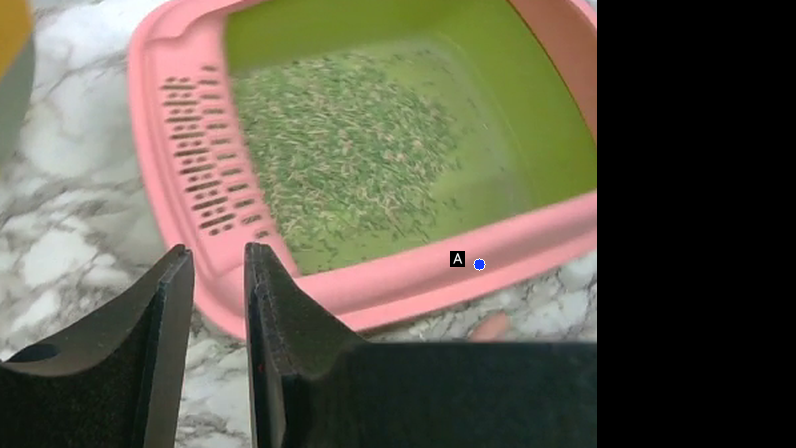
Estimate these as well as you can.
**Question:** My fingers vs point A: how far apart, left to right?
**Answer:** Right: 158 millimetres

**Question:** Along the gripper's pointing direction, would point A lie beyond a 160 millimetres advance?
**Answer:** No

